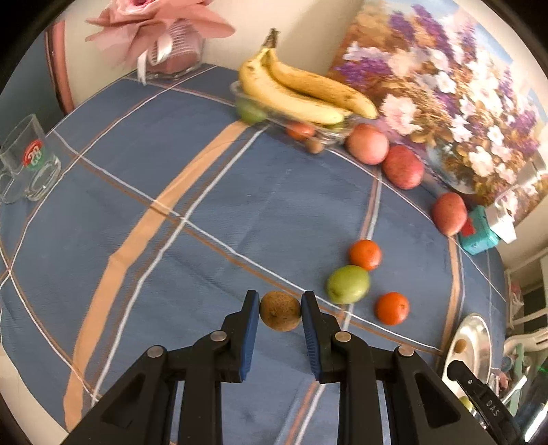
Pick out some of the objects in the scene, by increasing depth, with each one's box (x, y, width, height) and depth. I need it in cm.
1. green fruit: [327, 265, 43, 39]; 18.7 cm
2. yellow banana: [239, 46, 110, 79]; 22.9 cm
3. yellow banana: [267, 48, 111, 71]; 23.6 cm
4. clear glass bowl: [230, 81, 130, 67]; 25.9 cm
5. green fruit: [236, 99, 31, 26]; 26.5 cm
6. pink fabric flower: [380, 94, 42, 41]; 27.5 cm

